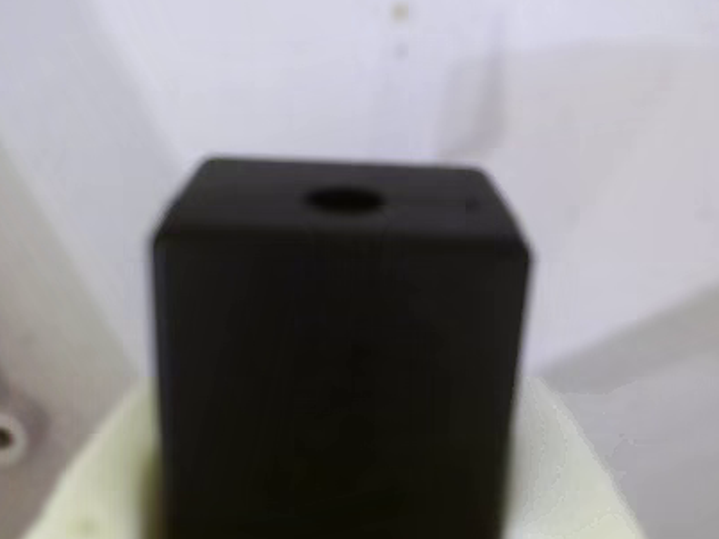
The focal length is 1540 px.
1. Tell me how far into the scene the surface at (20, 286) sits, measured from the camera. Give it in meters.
approximately 0.169 m
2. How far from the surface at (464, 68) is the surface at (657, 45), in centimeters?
approximately 2.1 cm
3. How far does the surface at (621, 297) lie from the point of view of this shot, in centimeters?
approximately 17.3 cm
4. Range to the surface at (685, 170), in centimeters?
approximately 16.9 cm
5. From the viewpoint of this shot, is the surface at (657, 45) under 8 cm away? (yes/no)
no
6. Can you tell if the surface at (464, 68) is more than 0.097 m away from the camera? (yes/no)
yes
